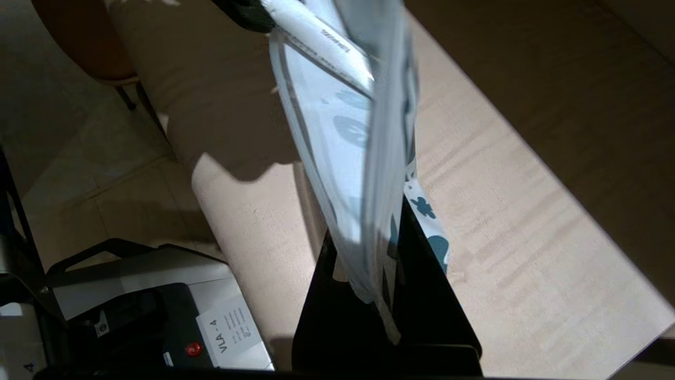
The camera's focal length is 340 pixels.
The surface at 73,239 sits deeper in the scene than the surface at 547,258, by 77.9 cm.
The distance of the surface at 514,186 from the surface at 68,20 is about 84.2 cm.
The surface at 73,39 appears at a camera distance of 63.6 cm.
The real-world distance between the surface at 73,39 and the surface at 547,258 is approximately 83.6 cm.
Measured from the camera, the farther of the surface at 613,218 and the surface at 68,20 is the surface at 68,20.
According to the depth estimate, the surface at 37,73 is 119.5 cm from the camera.
